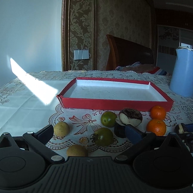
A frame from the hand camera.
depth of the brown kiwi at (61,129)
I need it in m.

0.181 m

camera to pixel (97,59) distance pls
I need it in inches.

48.9 in

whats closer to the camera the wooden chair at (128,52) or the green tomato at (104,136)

the green tomato

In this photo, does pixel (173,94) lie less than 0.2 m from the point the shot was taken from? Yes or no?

no

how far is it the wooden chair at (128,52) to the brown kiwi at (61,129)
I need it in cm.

158.3 cm

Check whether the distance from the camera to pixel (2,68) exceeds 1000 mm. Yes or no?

no

